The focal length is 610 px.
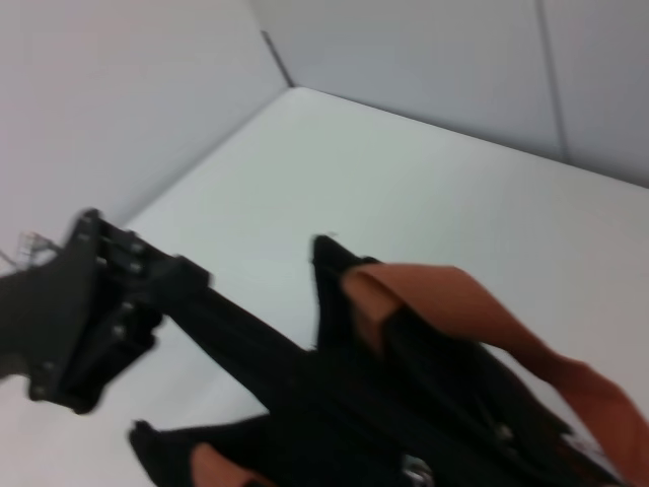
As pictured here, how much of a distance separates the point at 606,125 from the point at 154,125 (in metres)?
0.508

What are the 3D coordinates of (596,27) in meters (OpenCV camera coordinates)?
(0.176, -0.144, 0.412)

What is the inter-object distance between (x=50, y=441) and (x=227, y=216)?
28.0 cm

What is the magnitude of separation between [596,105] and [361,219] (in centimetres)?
22.6

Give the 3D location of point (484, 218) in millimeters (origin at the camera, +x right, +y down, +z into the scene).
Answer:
(131, -23, 528)

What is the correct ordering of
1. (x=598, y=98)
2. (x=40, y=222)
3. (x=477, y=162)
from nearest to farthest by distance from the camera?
1. (x=598, y=98)
2. (x=477, y=162)
3. (x=40, y=222)

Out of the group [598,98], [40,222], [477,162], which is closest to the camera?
[598,98]

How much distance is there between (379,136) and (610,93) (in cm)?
27.1

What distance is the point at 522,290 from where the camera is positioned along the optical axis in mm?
464

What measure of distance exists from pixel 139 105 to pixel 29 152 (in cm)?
13.2

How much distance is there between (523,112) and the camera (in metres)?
0.534

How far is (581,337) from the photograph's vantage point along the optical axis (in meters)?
0.421

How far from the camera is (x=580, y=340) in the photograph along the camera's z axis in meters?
0.420

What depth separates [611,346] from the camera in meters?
0.408

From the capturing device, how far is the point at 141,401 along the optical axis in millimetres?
547

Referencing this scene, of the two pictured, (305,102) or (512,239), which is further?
(305,102)

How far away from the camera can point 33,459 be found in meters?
0.551

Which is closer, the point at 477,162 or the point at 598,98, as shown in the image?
the point at 598,98

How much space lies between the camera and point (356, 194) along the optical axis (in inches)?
24.41

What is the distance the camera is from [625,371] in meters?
0.393

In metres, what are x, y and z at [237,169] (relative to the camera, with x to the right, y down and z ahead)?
(-0.114, -0.091, 0.743)

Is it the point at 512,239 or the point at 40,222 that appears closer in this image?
the point at 512,239

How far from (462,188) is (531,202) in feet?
0.223
